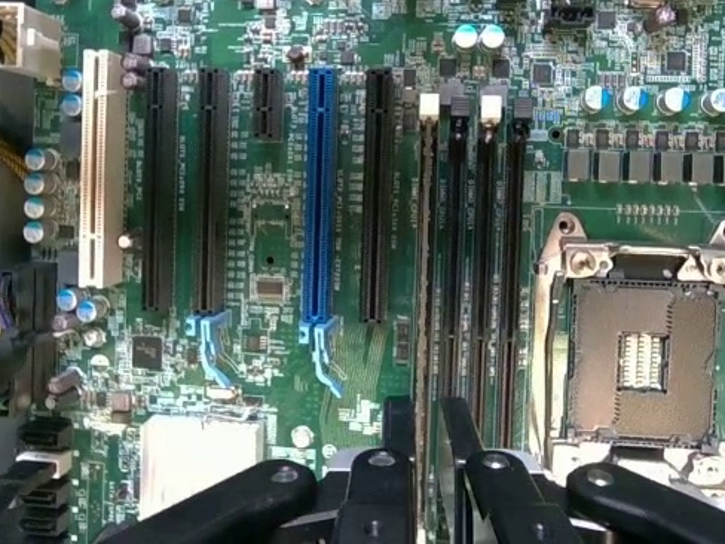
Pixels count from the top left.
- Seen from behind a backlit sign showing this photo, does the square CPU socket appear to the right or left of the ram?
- Left
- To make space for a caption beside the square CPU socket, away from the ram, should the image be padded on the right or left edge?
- Right
